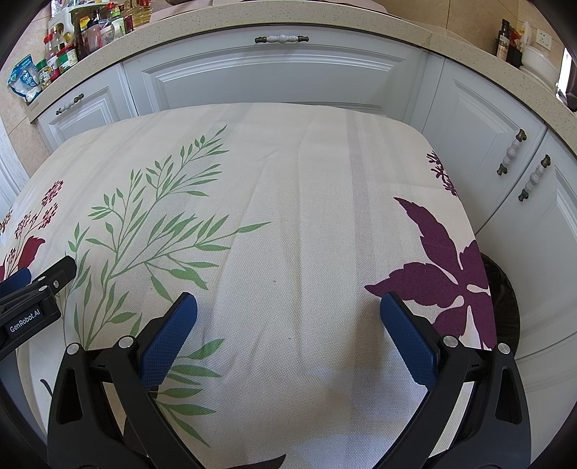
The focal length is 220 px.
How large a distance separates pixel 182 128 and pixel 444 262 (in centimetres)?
29.6

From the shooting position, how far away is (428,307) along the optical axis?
4.15 inches

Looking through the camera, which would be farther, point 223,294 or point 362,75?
point 362,75

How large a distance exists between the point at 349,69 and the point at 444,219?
490mm

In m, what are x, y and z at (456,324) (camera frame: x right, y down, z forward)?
(0.100, 0.055, 0.097)

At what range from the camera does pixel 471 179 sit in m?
0.393

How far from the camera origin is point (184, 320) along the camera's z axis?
0.091 meters

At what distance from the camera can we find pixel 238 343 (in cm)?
9.7

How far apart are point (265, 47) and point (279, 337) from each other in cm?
53.9

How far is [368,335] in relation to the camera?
10.0 centimetres

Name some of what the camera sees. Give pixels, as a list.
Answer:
- dark round bin (505, 310)

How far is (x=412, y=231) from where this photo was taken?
0.137m

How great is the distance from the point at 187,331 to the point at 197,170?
13.3cm

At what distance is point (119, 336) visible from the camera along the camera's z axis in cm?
9.1

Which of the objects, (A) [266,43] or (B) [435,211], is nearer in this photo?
(B) [435,211]

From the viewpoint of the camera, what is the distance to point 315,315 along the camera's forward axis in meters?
0.106

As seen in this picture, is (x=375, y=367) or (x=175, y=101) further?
(x=175, y=101)

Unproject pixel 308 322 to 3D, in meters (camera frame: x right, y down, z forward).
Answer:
(0.009, 0.045, 0.104)
